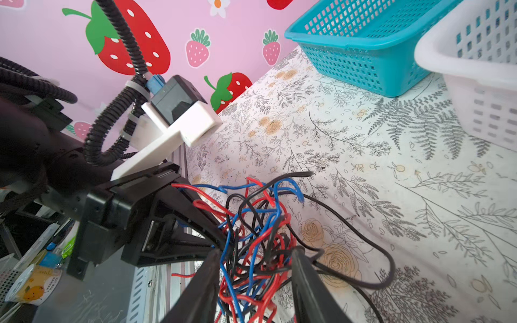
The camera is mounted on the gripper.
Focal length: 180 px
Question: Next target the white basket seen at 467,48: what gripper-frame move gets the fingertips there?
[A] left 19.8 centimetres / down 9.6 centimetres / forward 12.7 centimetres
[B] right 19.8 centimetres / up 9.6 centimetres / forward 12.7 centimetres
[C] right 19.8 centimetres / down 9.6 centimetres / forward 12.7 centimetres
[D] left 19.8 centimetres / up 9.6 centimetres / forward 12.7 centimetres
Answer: [B]

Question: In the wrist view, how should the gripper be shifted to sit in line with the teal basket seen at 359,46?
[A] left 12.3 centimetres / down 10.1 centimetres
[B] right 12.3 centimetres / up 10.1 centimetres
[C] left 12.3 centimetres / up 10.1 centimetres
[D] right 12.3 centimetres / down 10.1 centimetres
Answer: [B]

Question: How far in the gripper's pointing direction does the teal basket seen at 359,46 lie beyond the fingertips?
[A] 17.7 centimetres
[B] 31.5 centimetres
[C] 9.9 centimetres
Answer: [A]

